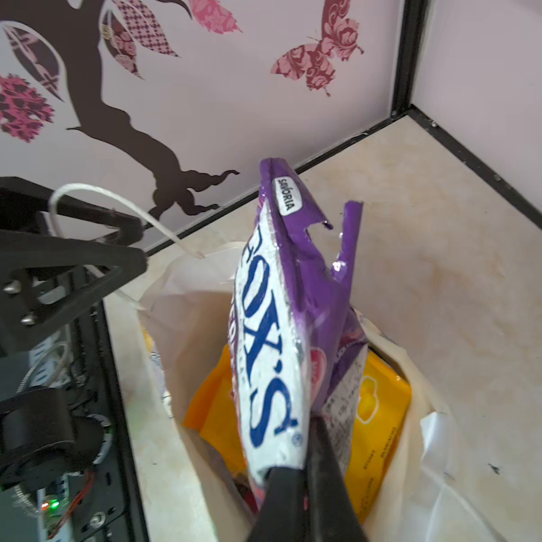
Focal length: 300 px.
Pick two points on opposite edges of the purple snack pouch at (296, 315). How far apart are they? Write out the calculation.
Actual size ≈ 9.6 cm
Opposite edges: (294, 171), (299, 468)
Size in the image = √((299 - 294)² + (468 - 171)²) = 297 px
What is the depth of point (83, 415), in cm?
40.7
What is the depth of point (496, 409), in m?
0.393
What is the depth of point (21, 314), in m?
0.165
